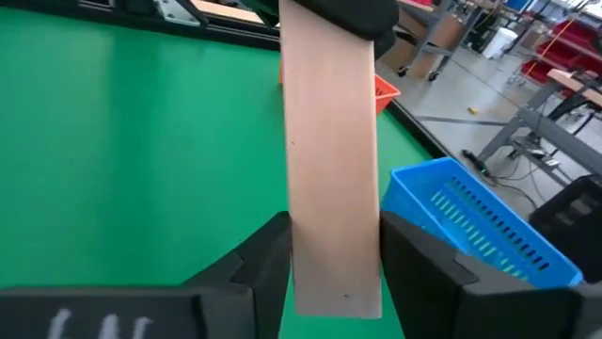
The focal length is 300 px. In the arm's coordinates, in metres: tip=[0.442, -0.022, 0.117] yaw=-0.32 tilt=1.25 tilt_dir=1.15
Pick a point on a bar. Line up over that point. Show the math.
Bar: at (332, 161)
Spot straight below the gripper: (331, 222)
Offset right in the picture: about -0.008 m
Offset up in the picture: about 0.005 m
Picture right, in the arm's axes = (cos(yaw), sin(yaw)) = (cos(-0.32), sin(-0.32)) = (0.949, -0.315)
Picture up, in the arm's axes = (-sin(yaw), cos(yaw)) = (0.315, 0.949)
Move = offset right * picture right + offset up * picture up = -0.008 * (0.949, -0.315) + 0.005 * (0.315, 0.949) = (-0.006, 0.007) m
Goal = tip + move = (0.442, -0.022) + (-0.006, 0.007) = (0.436, -0.015) m
Length of the move = sqrt((-0.006)^2 + 0.007^2) = 0.009 m
Lined up to begin with (within 0.02 m)? 0.009 < 0.02, so yes
